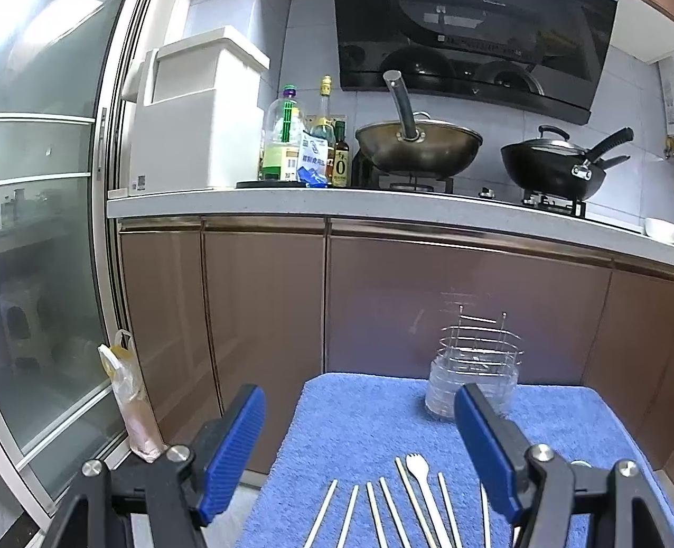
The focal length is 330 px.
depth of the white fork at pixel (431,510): 0.289 m
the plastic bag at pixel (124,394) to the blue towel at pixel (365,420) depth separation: 0.272 m
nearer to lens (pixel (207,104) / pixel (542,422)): Pixel (542,422)
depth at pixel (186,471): 0.067 m
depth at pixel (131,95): 0.584 m
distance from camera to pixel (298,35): 0.991 m
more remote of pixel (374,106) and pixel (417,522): Pixel (374,106)
